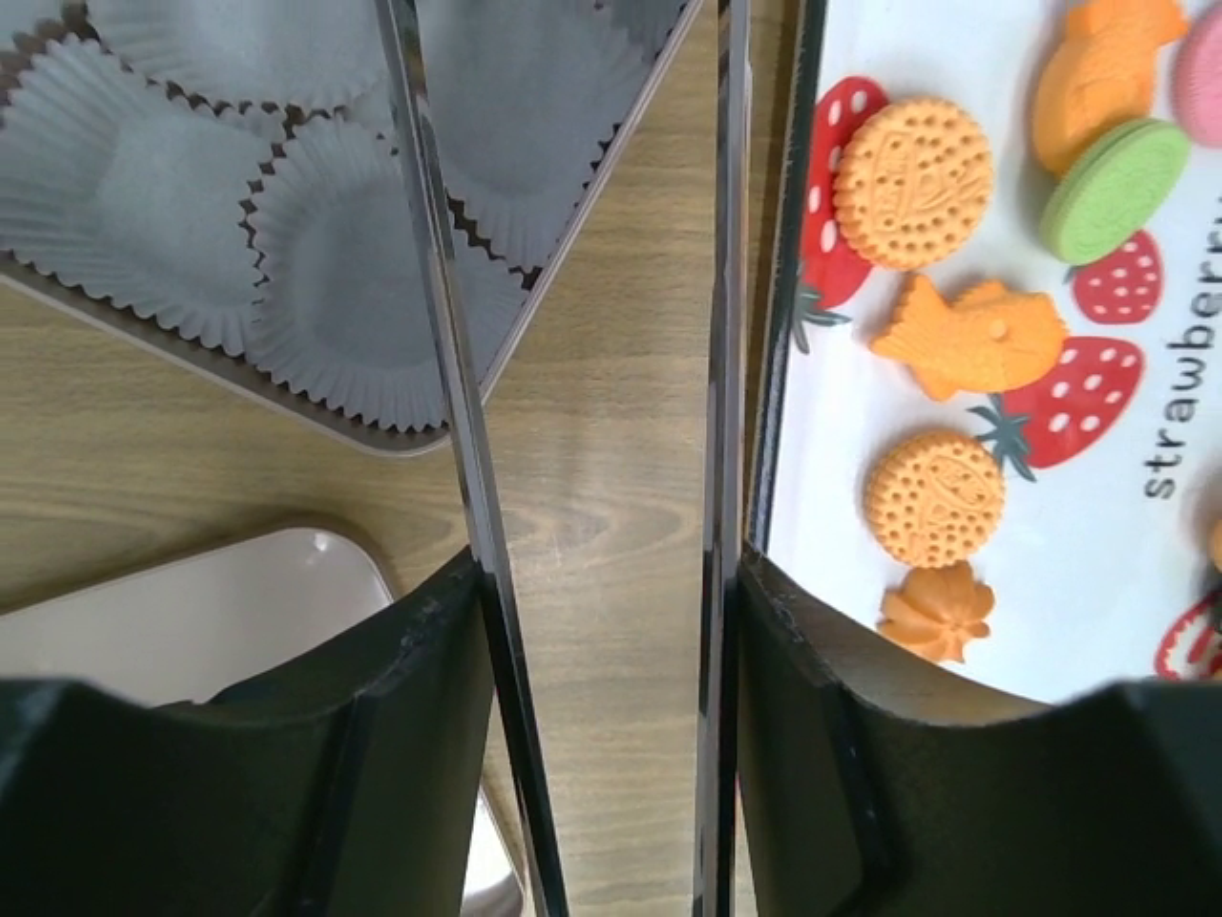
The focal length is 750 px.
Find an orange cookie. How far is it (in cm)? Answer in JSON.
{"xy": [913, 180], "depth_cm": 21.9}
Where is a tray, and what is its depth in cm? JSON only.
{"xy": [1096, 568], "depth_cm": 28.6}
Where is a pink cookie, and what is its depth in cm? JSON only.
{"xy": [1186, 100], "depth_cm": 23.2}
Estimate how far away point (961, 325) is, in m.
0.234
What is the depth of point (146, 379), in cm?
22.0
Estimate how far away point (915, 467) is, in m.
0.250
